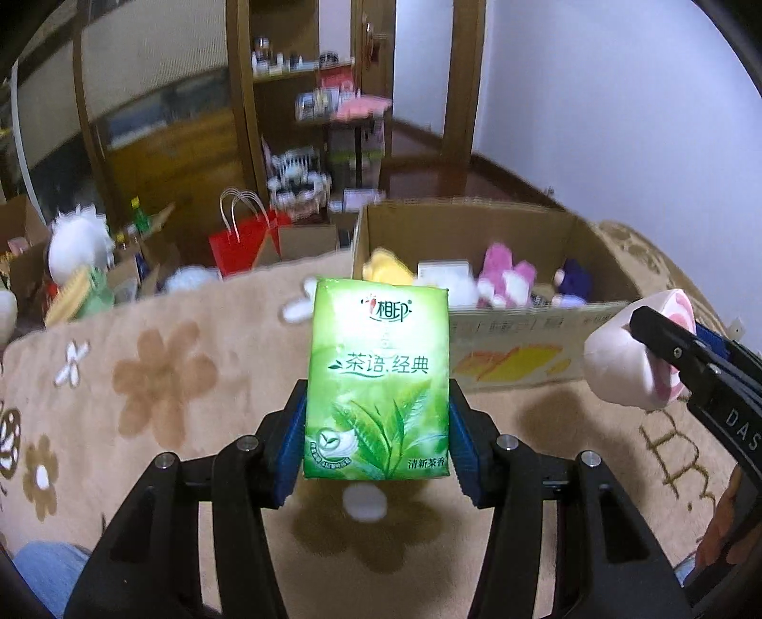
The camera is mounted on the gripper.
in this photo, which way does the green tissue pack have to slide to end up at the red paper bag seen at <248, 243>: right or left? Return JSON.
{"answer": "left"}
I need to know whether the green tissue pack is too wide for fingers that open to 0.03 metres. Is it? Return JSON.
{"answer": true}
Ignoring horizontal offset, is the green tissue pack down or up from the red paper bag seen at <248, 243> in the frame? Return JSON.
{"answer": "down"}
The red paper bag seen at <248, 243> stays put while the green tissue pack is moved to it. Is that move closer to the camera or farther from the camera? Return JSON.
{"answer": "farther"}
